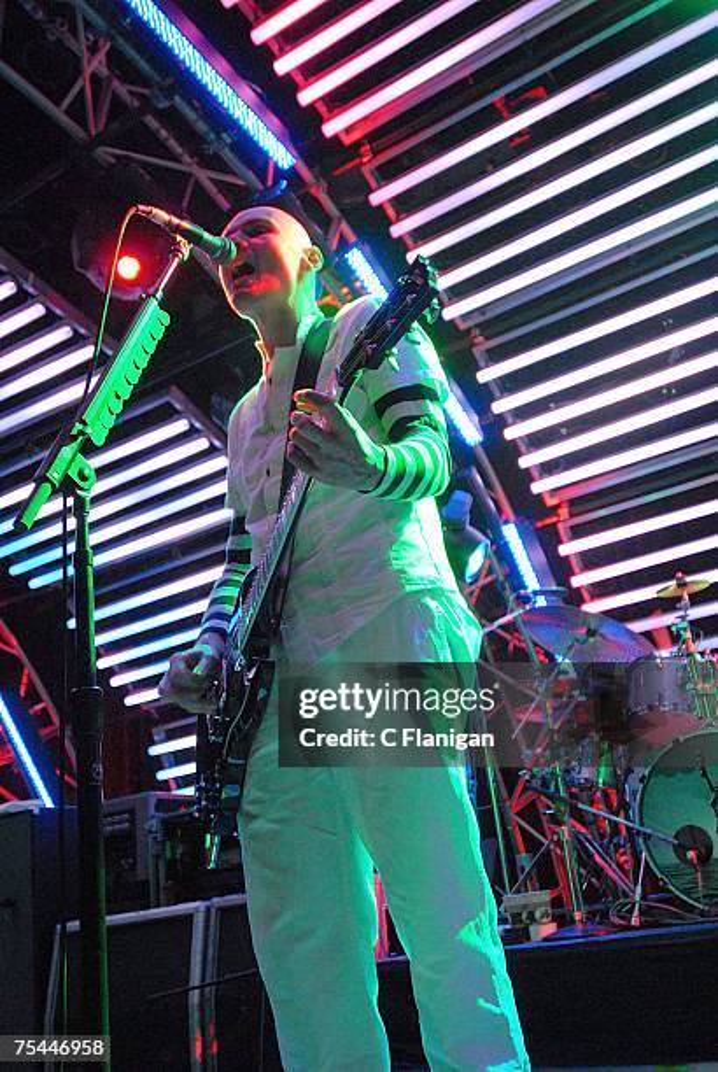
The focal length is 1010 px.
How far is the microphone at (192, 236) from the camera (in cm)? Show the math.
Opposite edges: (138, 204), (233, 260)
Real span parallel to the image plane ≈ 25.1 cm
Apparent span = √((233 - 138)² + (260 - 204)²) = 110 px
Depth = focal length × real span / apparent span = 1010 × 25.1 / 110 = 230.5 cm
